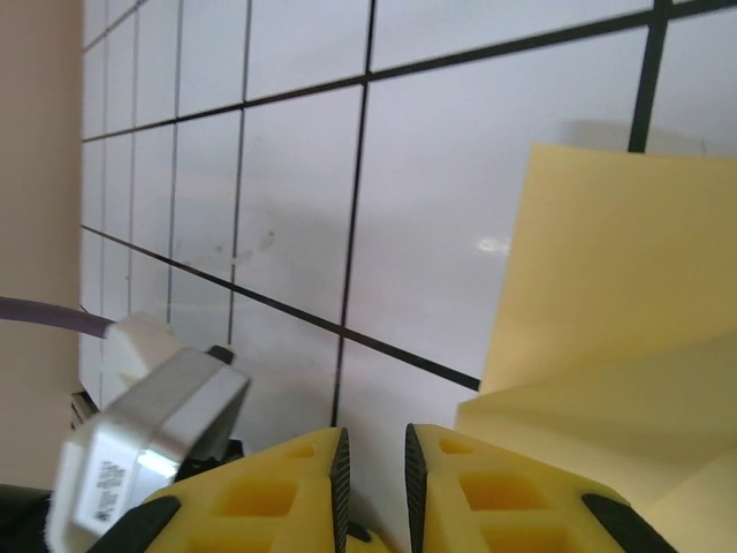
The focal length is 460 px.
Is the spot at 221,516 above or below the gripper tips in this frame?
below

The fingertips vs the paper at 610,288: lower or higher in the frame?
lower

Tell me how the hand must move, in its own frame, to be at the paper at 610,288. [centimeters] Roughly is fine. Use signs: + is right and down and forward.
(6, -2, 3)

